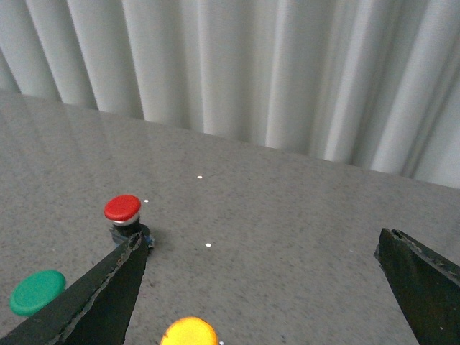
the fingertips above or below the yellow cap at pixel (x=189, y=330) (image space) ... above
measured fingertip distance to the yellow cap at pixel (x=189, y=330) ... 14 cm
